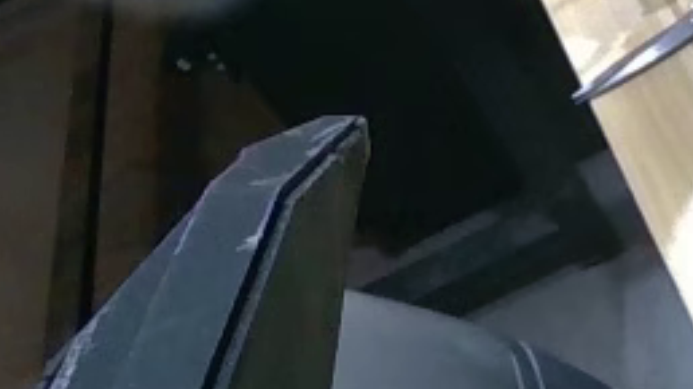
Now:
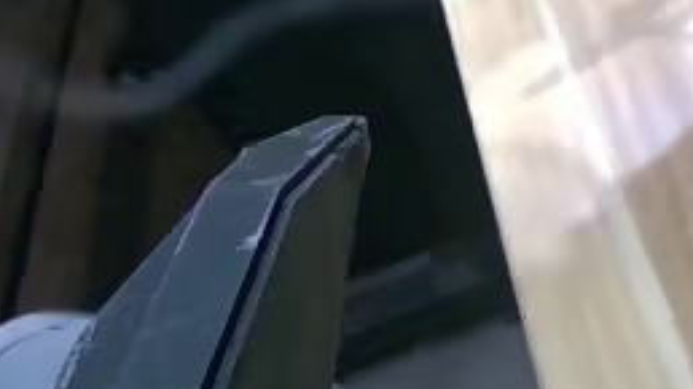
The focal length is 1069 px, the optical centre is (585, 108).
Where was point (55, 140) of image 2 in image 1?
[107, 136]
